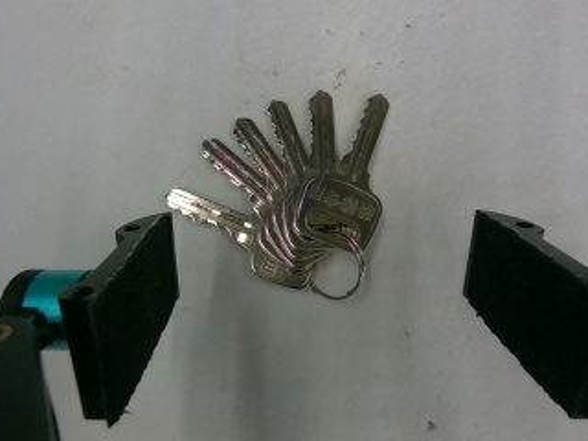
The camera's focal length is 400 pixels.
Operator: How far does the surface at (508,100) lie from the point of view of this shot (inches)? Return JSON.
Robot: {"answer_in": 5.0}
Operator: depth from camera for the point at (28,90)
(Unit: inches) Return JSON.
Robot: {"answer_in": 5.3}
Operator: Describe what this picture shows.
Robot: A bunch of metal keys on a ring lies fanned out on a pale surface, between the two black jaws of a gripper.
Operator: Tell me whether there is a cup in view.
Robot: No, there isn't.
Operator: Can you tell how far the surface at (247,223) is from the camera (inches)? Return JSON.
Robot: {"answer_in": 4.9}
Operator: How far into the scene is the surface at (17,214), counting from the camera (inches)? Return JSON.
Robot: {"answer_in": 5.1}
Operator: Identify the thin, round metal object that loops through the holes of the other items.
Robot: It is a key ring.
